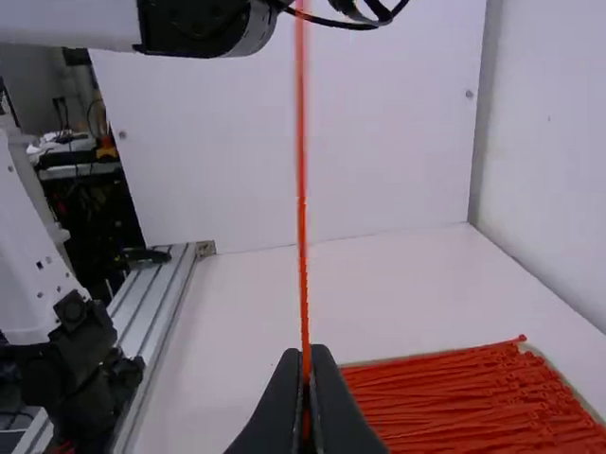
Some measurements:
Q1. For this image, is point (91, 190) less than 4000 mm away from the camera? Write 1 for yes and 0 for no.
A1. 1

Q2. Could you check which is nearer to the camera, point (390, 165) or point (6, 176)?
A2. Point (6, 176)

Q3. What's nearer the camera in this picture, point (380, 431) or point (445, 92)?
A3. Point (380, 431)

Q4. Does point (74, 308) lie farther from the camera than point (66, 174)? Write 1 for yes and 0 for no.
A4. 0

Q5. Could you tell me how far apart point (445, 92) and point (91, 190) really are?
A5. About 1611 mm

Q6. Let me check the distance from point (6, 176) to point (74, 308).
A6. About 134 mm

